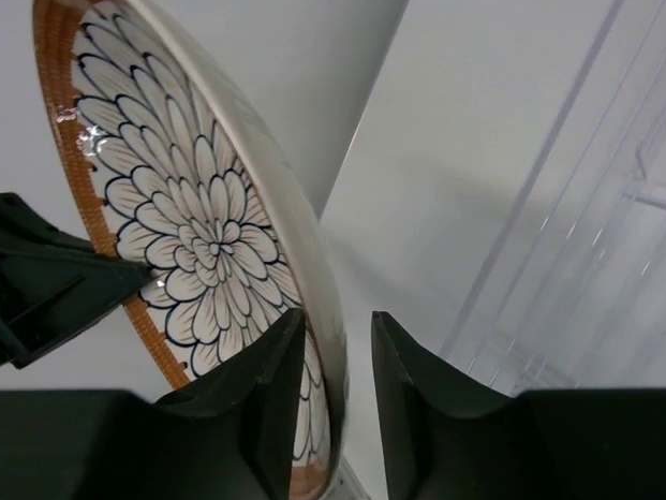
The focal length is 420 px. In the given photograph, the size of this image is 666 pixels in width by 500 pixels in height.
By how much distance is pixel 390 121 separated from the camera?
0.592 meters

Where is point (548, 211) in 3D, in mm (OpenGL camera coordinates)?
(195, 34, -376)

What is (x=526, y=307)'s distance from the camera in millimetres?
376

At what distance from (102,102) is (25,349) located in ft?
0.480

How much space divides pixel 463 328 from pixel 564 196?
6.23 inches

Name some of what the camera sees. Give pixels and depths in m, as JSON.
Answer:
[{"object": "plate", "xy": [196, 233], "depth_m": 0.212}]

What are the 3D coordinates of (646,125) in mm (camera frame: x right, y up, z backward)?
(245, 98, -323)

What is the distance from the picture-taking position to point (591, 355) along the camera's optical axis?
324 millimetres

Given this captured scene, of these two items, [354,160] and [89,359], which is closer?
[354,160]

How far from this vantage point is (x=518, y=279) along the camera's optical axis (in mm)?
387

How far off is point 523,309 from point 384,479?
0.258 m

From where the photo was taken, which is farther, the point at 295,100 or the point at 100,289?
the point at 295,100

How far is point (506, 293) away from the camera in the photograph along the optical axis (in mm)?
395

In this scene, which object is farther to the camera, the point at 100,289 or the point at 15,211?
the point at 15,211

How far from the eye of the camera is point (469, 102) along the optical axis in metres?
0.479

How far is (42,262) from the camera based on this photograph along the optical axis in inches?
9.44

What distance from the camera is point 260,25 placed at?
64.9cm

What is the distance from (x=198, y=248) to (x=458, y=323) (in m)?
0.303
